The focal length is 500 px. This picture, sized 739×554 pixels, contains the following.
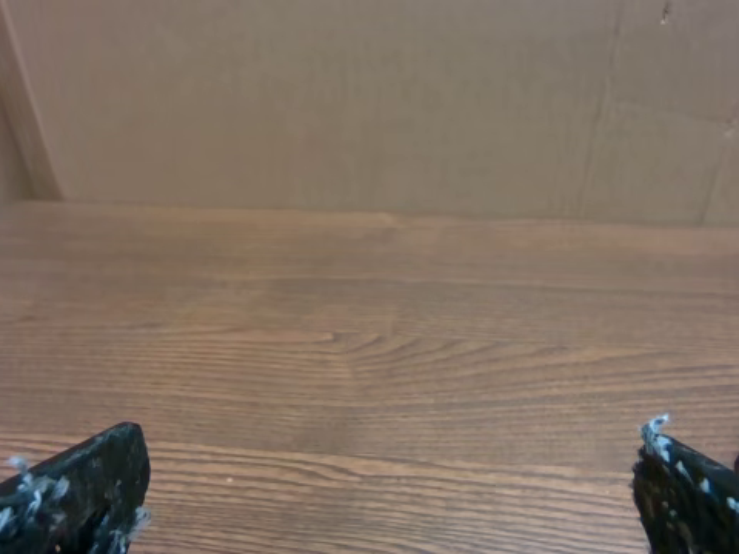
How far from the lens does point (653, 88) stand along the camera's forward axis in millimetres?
519

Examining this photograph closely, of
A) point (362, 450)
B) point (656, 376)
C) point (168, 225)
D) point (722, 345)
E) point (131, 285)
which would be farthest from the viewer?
point (168, 225)

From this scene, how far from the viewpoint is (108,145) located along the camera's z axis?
64.5cm

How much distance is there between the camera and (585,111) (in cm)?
54.0

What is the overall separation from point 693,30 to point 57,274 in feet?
2.259

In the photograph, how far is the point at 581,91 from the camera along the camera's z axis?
53.1 centimetres

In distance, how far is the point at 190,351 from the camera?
397mm

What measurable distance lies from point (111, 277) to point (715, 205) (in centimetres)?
67.2

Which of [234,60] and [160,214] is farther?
[160,214]

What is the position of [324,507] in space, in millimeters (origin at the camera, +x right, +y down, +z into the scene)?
(-24, 126, 274)

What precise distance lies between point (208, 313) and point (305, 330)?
0.092m

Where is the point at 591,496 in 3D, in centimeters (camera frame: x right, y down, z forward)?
(12.4, 12.3, 27.1)

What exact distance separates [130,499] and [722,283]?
1.735ft

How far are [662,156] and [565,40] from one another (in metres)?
0.174

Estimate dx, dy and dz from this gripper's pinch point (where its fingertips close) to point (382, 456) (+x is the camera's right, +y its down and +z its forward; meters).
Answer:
(0.003, 0.074, 0.207)

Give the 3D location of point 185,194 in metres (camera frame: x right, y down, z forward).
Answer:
(-0.237, -0.107, 0.662)

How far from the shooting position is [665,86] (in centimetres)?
51.6

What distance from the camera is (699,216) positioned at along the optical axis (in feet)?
1.890

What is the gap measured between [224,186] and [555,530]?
21.40 inches

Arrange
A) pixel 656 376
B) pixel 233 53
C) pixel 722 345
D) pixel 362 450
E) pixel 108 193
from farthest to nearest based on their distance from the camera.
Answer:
pixel 108 193
pixel 233 53
pixel 722 345
pixel 656 376
pixel 362 450

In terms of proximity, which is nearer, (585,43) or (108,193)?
(585,43)

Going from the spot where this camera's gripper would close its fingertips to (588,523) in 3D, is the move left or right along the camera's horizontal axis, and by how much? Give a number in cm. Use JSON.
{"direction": "right", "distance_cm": 11.2}

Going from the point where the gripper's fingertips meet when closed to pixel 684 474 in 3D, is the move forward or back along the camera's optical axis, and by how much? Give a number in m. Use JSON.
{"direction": "back", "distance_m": 0.017}

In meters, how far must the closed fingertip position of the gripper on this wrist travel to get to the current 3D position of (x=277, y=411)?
0.258

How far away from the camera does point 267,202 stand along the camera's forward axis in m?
0.650

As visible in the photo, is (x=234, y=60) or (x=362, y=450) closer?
(x=362, y=450)

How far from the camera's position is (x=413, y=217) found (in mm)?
610
